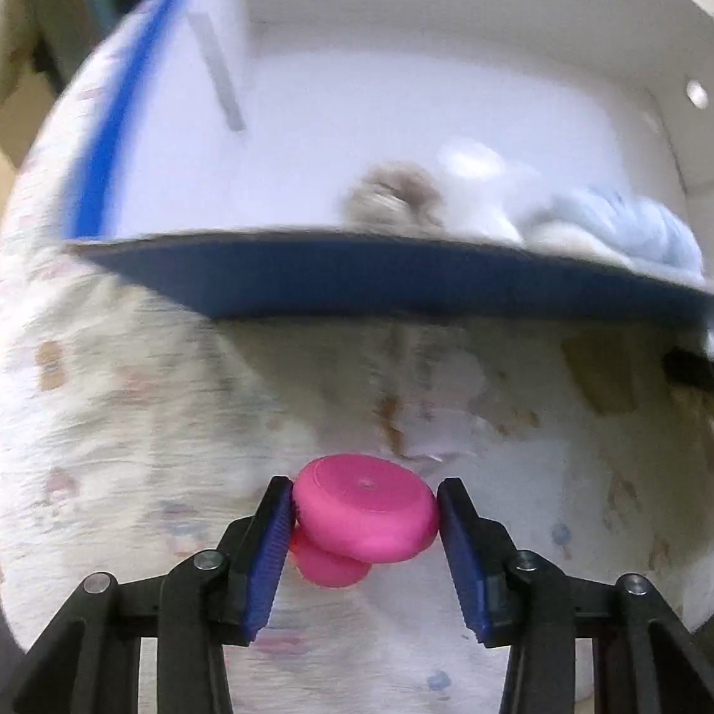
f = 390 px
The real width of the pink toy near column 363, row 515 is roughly 4cm.
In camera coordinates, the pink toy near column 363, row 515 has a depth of 10cm.
